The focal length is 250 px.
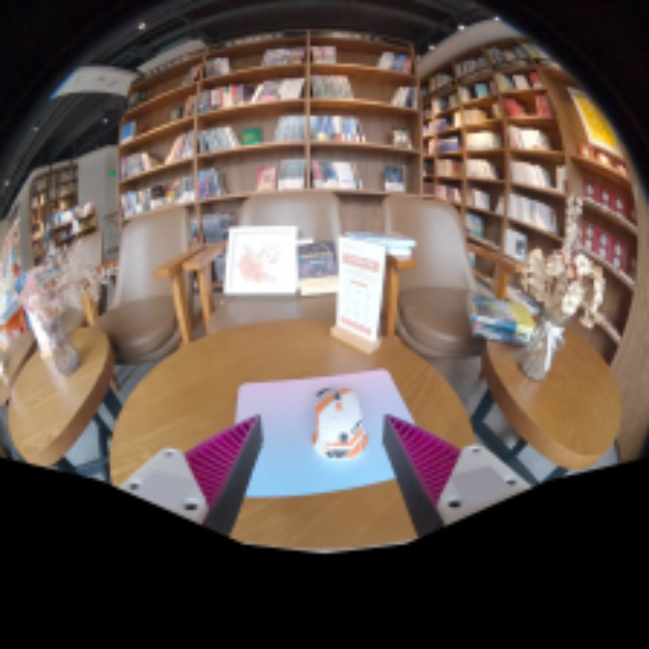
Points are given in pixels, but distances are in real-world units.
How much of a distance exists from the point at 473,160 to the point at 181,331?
3.05 metres

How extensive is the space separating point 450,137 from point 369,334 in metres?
3.48

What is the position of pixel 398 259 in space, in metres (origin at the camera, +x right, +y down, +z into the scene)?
(0.222, -0.193, 0.727)

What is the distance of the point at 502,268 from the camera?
897 mm

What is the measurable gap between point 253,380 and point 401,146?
1966 mm

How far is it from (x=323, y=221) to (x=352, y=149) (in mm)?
1157

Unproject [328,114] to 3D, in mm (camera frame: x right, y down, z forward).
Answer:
(33, -1692, 1521)

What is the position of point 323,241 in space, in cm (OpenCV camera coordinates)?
(-0.7, -33.8, 101.7)

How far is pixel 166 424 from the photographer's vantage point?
32.1 centimetres

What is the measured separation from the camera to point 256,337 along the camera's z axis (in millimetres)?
538

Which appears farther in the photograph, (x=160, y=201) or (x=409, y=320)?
(x=160, y=201)

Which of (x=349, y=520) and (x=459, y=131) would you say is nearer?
(x=349, y=520)

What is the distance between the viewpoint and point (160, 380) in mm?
403

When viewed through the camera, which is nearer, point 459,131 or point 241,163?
point 241,163

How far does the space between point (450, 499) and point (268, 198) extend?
115.3 centimetres

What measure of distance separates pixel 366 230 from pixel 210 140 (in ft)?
5.01

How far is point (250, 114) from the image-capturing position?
1.40 metres

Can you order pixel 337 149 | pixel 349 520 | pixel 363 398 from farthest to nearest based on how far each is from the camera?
pixel 337 149 > pixel 363 398 > pixel 349 520

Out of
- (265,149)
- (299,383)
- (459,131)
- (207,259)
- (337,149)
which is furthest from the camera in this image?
(459,131)

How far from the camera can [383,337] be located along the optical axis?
541 millimetres

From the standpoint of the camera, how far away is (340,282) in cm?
50.0

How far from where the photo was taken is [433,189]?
3.16m

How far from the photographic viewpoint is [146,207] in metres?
1.56
